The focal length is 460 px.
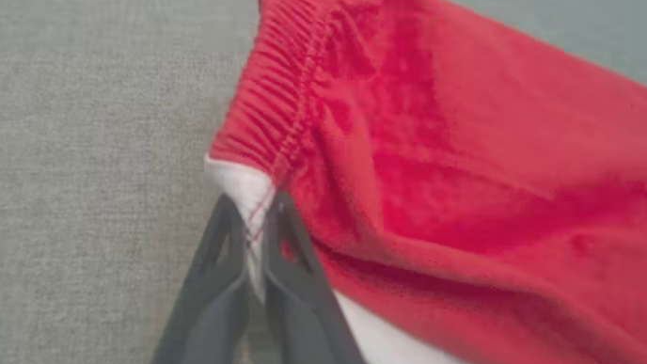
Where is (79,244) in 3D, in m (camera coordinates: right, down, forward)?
(-0.064, 0.017, 0.115)

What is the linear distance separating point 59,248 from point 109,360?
0.033 m

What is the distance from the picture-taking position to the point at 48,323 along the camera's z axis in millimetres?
102

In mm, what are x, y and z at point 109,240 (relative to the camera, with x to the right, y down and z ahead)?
(-57, 16, 118)

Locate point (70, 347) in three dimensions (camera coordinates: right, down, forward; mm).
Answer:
(-58, 38, 100)

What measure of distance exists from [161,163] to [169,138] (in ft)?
0.035

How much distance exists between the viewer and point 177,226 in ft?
0.410

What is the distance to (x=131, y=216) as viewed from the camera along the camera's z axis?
123 millimetres

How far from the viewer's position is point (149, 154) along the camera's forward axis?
0.138 meters

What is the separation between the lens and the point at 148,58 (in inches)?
6.59

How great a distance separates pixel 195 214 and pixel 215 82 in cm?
6.0

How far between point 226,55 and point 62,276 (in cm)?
10.4

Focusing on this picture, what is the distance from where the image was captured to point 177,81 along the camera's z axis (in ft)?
0.534

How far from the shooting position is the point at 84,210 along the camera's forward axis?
0.397 ft

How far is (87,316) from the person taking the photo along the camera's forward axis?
0.105 meters

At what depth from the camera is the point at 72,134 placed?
5.36 inches
